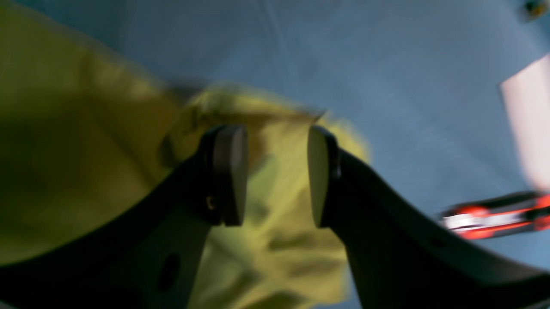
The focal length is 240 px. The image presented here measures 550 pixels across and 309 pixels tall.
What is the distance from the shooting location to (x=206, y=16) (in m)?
0.177

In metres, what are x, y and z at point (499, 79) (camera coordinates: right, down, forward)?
(0.213, -0.072, 0.221)

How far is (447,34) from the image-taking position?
20.9 centimetres

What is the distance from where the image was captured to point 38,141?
0.159 m

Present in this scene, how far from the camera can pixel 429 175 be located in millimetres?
214

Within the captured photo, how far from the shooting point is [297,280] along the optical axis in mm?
190

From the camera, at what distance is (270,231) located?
18.7cm

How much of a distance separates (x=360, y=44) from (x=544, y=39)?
199mm

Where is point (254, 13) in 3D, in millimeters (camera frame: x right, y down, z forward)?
(-16, -109, 182)

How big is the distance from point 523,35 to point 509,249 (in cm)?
21.2

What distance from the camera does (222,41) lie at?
0.588 feet

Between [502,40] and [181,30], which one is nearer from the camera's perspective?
[181,30]

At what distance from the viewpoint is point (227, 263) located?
18.3cm

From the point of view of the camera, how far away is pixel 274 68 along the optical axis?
18.6 centimetres

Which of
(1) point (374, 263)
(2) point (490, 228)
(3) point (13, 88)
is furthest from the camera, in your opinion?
(2) point (490, 228)

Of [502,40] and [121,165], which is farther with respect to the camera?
[502,40]

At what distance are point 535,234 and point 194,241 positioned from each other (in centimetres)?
34.2

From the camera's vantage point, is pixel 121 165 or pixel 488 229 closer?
pixel 121 165

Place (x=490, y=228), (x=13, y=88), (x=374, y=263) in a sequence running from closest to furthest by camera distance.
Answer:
(x=374, y=263) → (x=13, y=88) → (x=490, y=228)

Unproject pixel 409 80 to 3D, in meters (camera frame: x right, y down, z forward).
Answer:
(0.118, -0.066, 0.206)

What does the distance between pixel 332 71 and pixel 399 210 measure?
15.5 cm

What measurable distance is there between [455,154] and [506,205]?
70mm

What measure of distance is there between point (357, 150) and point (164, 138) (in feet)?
0.506
